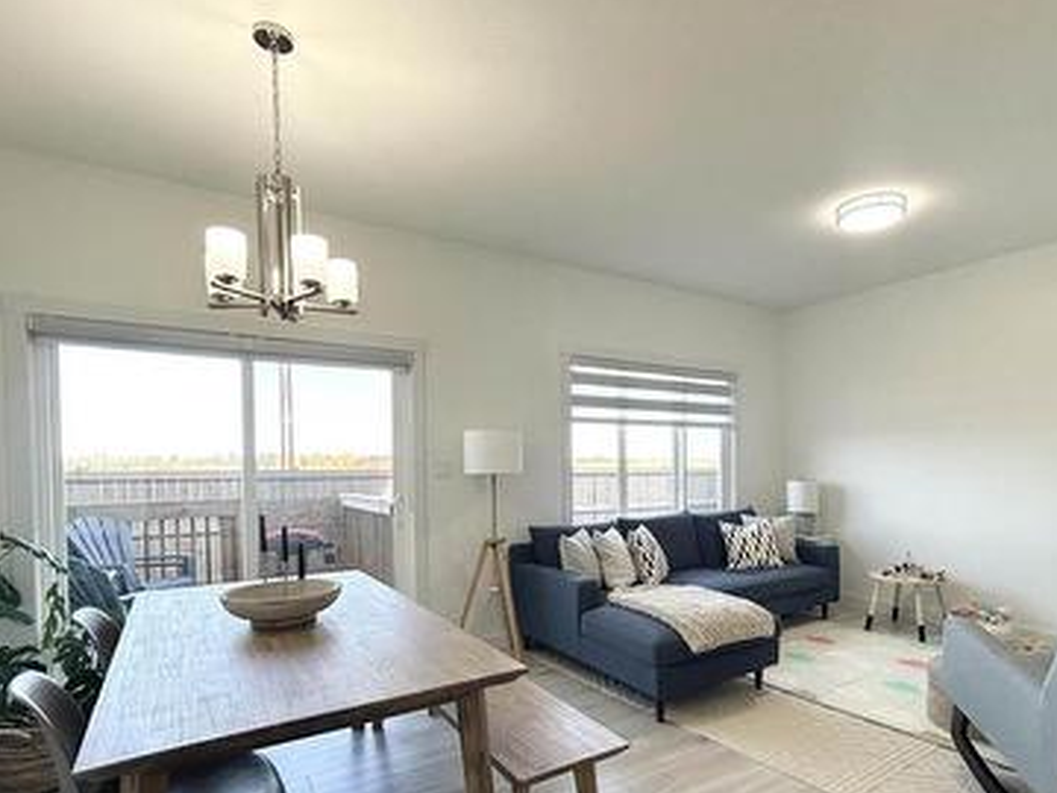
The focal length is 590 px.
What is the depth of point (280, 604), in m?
1.823
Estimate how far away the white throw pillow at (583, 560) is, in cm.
378.5
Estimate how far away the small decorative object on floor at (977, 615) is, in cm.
327.0
